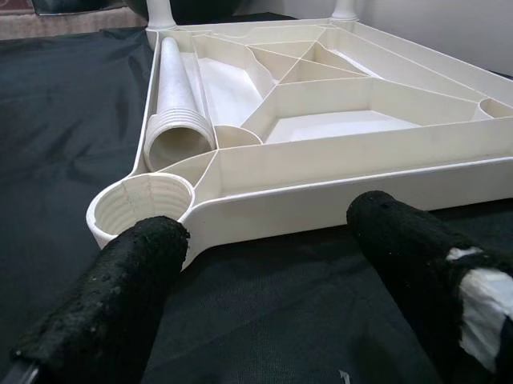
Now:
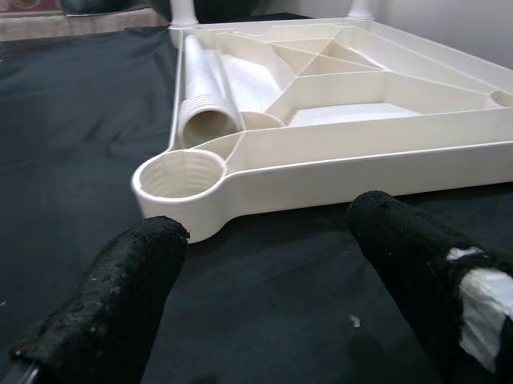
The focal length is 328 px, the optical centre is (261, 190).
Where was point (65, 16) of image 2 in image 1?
[37, 15]
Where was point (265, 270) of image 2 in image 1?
[242, 312]
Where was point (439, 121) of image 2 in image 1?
[429, 134]
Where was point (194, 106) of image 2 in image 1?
[162, 123]
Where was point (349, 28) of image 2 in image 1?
[333, 30]
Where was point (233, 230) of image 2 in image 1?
[206, 262]
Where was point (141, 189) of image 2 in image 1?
[95, 224]
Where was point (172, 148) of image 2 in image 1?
[136, 171]
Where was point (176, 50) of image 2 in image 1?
[153, 53]
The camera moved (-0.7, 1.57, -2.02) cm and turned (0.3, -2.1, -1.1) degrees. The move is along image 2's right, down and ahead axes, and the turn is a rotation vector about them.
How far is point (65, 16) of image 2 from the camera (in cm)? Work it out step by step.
Match in image 1: (37, 15)
Lens distortion: small
Corrected for the turn = (37, 15) rotated by (-0.3, 2.1, 1.1) degrees = (58, 17)
Disparity in x = 58 - 65 = -7 px, too small to triangulate
Depth ≈ 89.1 cm
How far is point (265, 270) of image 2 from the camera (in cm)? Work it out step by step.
Match in image 1: (242, 312)
Lens distortion: small
Corrected for the turn = (242, 312) rotated by (-0.3, 2.1, 1.1) degrees = (252, 313)
Disparity in y = 313 - 270 = 43 px
Pixels from centre = 313 - 190 = 123 px
Depth = (focal length * move down - pixels from centre * move ahead) / disparity = (328 * 1.57 - 123 * (-2.02)) / 43 = (514.96 - (-248.46)) / 43 = 763.42 / 43 = 17.8 cm
